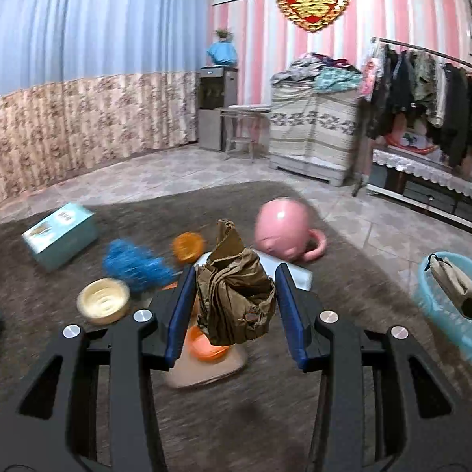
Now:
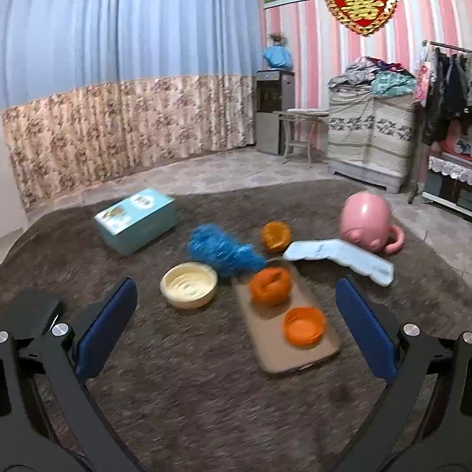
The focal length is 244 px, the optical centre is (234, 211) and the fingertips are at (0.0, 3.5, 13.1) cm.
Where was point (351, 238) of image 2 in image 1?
[265, 248]
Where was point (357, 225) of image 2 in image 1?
[271, 235]
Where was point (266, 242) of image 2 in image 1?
[178, 254]
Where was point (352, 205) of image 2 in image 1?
[267, 214]
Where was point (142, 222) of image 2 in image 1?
[63, 239]
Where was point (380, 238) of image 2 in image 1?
[296, 247]
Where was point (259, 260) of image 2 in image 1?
[168, 274]
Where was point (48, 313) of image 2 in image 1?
out of view
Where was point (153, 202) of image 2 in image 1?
[74, 217]
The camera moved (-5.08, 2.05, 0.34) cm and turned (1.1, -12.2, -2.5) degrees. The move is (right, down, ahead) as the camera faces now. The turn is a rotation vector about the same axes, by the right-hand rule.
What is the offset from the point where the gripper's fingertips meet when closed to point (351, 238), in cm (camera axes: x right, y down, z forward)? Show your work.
Same point in image 1: (265, 248)
Lens distortion: too large to triangulate
Depth by eye ≈ 29.1 cm
Right of the camera ≈ 15.2 cm
Down from the camera ≈ 3.6 cm
Offset = (right, down, depth) - fingertips = (15.2, 3.6, 29.1) - (0.0, 3.5, 13.1) = (15.2, 0.1, 16.0) cm
Would closing now pinch that exact spot? no
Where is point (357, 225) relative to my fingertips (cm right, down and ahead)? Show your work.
Same point in image 1: (271, 235)
Lens distortion: too large to triangulate
Depth by eye ≈ 28.9 cm
Right of the camera ≈ 16.0 cm
Down from the camera ≈ 1.9 cm
Offset = (right, down, depth) - fingertips = (16.0, 1.9, 28.9) - (0.0, 3.5, 13.1) = (16.0, -1.6, 15.8) cm
Would closing now pinch that exact spot? no
